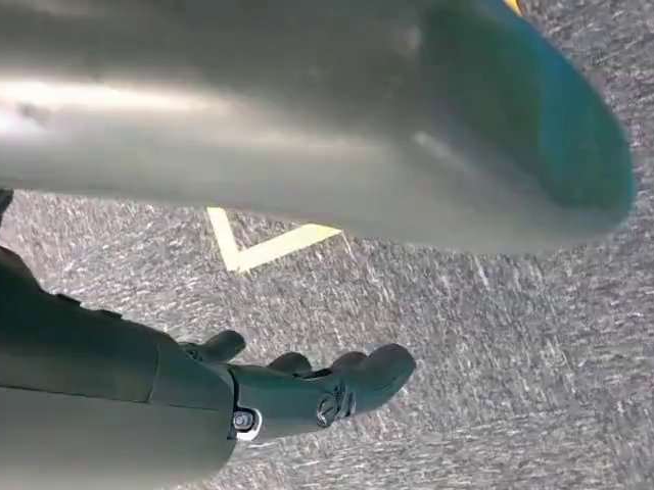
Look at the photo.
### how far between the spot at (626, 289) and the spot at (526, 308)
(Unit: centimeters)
Around 13.2 cm, point to point.

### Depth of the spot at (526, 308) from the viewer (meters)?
The depth is 0.691 m.

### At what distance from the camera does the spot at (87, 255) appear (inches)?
It's 36.1 in away.

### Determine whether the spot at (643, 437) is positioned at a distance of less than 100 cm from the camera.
Yes

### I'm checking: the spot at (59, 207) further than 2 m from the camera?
No

